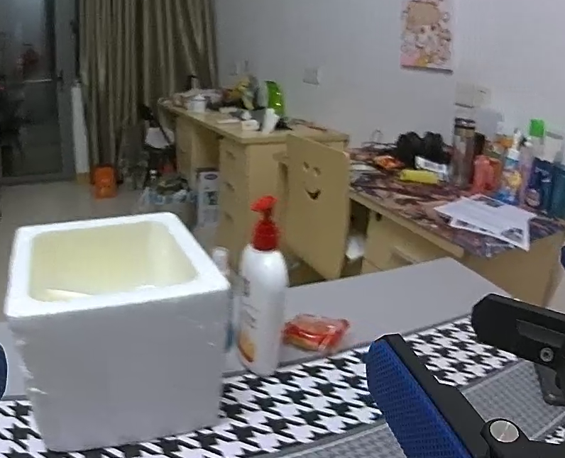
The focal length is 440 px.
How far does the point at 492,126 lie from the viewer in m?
1.334

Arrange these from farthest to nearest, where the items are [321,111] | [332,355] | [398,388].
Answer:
1. [321,111]
2. [332,355]
3. [398,388]

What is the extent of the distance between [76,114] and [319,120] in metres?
2.314

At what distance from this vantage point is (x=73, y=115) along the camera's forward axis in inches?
135.87

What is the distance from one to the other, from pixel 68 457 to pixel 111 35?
366.5 centimetres

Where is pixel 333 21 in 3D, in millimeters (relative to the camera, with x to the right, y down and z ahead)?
(309, -1062, 2093)

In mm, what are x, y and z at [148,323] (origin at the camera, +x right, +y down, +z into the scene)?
(-99, 73, 314)

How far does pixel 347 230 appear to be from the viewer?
50.03 inches

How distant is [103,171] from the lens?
3.206 meters

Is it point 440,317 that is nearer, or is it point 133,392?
point 133,392

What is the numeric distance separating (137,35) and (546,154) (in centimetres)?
331.9

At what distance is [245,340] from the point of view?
0.471 meters

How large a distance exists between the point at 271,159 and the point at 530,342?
6.171 feet

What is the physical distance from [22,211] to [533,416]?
3304 millimetres

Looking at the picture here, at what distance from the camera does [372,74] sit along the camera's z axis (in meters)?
1.917

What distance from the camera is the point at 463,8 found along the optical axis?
1.363m

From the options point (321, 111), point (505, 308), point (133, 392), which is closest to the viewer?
point (505, 308)

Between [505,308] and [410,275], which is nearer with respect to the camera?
[505,308]

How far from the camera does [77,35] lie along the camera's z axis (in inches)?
127.71

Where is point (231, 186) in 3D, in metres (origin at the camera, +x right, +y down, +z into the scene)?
(-0.250, -0.209, 2.154)

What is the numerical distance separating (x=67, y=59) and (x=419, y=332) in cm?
375.6

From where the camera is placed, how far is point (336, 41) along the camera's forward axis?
6.938ft

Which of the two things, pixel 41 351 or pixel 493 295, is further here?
pixel 41 351
